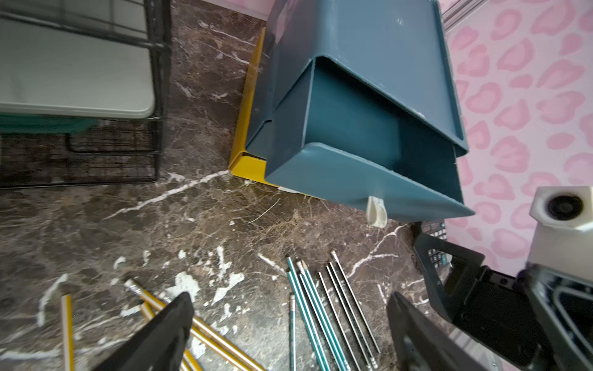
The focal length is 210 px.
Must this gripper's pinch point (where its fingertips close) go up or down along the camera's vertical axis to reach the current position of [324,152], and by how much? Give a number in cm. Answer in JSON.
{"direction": "up", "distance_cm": 6.8}

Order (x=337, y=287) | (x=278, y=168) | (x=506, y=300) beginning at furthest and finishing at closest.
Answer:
(x=337, y=287), (x=506, y=300), (x=278, y=168)

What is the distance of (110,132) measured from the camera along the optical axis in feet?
0.820

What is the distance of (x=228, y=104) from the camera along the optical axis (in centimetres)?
33.8

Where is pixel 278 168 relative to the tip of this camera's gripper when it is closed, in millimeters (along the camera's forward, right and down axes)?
(47, -8, -61)

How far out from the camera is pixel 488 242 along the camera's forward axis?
1.881 feet

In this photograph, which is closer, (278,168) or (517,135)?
(278,168)

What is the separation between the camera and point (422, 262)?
0.179 metres

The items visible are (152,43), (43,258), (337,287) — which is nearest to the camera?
(152,43)

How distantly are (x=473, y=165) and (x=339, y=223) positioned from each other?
0.476 meters

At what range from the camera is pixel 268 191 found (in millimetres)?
337

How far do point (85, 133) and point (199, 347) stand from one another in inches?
10.52

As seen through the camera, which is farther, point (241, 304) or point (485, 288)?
point (241, 304)

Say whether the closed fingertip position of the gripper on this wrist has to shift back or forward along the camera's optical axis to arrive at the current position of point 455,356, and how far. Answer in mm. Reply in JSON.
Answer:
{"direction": "back", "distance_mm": 33}

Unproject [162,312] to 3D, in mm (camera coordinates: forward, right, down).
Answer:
(77, -47, 44)

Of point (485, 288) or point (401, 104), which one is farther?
point (485, 288)

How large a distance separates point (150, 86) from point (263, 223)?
0.225 m

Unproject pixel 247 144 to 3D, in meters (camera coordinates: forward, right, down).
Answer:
(0.227, -0.046, -0.042)

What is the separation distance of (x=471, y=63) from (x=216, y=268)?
0.773 m

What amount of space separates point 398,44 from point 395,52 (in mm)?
14

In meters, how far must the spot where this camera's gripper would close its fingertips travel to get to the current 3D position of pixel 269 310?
0.233

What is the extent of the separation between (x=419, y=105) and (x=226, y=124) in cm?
26.1

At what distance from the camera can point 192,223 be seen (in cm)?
27.2

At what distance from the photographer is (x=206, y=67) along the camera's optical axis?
336 mm

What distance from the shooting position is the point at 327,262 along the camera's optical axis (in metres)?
0.362

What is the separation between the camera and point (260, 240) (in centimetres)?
31.2

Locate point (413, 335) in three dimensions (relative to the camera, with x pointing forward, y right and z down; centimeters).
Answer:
(7.8, 4.7, 5.3)
